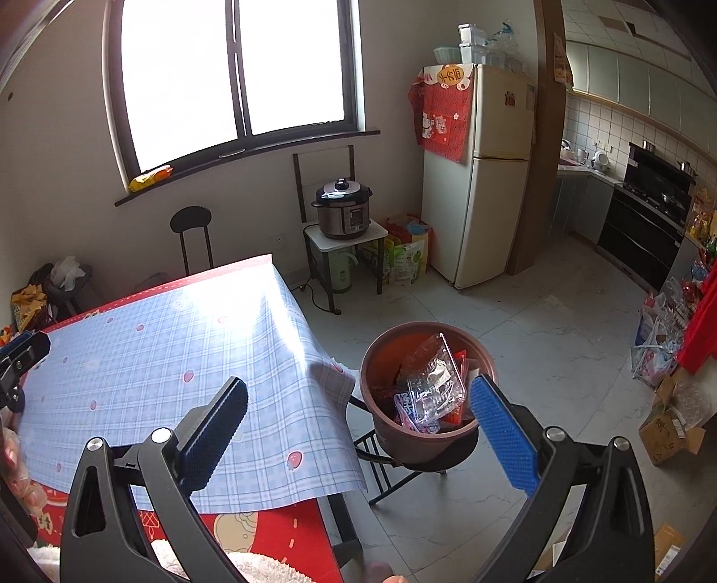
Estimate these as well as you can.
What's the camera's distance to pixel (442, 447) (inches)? 19.5
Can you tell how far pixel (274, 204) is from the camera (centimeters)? 147.7
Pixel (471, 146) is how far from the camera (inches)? 45.3
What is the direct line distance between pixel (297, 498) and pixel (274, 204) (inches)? 58.9
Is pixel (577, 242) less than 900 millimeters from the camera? nope
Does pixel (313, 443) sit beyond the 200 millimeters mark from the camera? yep
